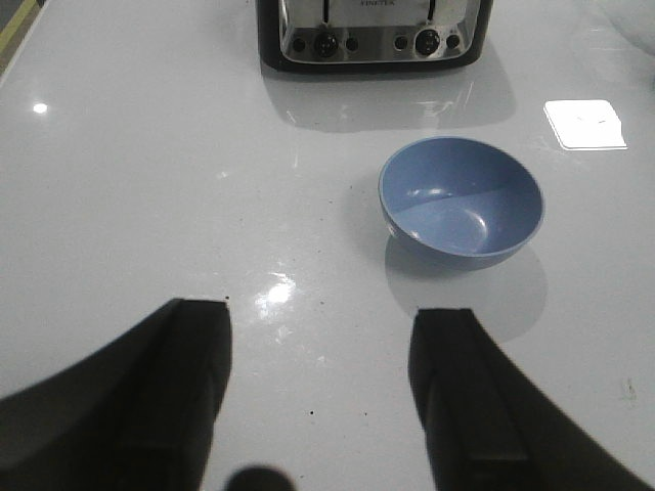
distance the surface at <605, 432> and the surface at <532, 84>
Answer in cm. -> roughly 40.4 centimeters
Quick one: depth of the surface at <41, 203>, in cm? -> roughly 47.7 centimeters
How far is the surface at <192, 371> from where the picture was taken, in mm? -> roughly 90 millimeters
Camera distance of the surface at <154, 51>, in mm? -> roughly 639 millimeters
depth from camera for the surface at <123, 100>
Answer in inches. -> roughly 22.7 inches
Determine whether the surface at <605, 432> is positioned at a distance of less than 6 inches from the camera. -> no
